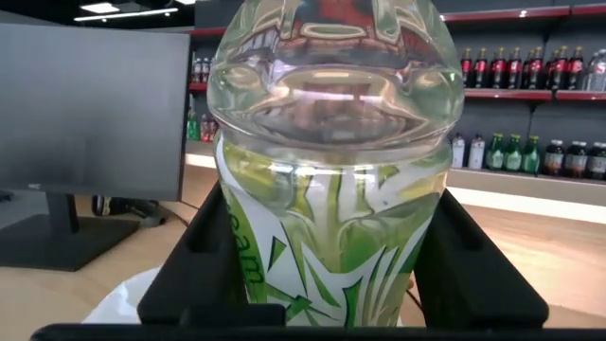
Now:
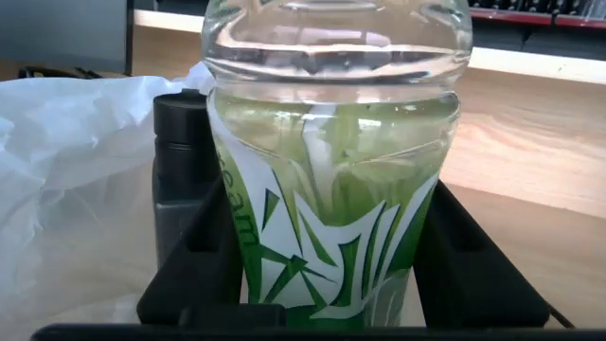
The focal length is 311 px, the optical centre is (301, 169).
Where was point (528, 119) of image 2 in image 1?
[508, 226]
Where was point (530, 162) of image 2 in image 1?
[518, 262]
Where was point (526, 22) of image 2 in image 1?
[528, 98]
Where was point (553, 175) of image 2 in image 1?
[541, 274]
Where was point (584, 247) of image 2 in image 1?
out of view
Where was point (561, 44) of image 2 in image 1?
[569, 115]
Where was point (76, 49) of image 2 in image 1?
[141, 185]
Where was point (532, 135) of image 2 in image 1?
[514, 239]
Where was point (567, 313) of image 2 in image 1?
out of view
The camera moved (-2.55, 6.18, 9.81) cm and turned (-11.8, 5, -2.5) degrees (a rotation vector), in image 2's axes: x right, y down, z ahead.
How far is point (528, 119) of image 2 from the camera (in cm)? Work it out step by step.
Match in image 1: (508, 226)
Lens distortion: small
Without the rotation = (508, 226) rotated by (11.8, -5, 2.5) degrees = (466, 168)
Shift in x = 466 - 528 = -62 px
Pixels from centre = 466 - 301 = 165 px
Depth = (focal length * move right - pixels from centre * move ahead) / shift = (311 * (-2.55) - 165 * 9.81) / (-62) = (-793.05 - 1618.65) / (-62) = -2411.7 / (-62) = 38.9 cm
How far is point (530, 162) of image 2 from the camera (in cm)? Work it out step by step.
Match in image 1: (518, 262)
Lens distortion: small
Without the rotation = (518, 262) rotated by (11.8, -5, 2.5) degrees = (470, 200)
Shift in x = 470 - 530 = -60 px
Pixels from centre = 470 - 301 = 169 px
Depth = (focal length * move right - pixels from centre * move ahead) / shift = (311 * (-2.55) - 169 * 9.81) / (-60) = (-793.05 - 1657.89) / (-60) = -2450.94 / (-60) = 40.8 cm
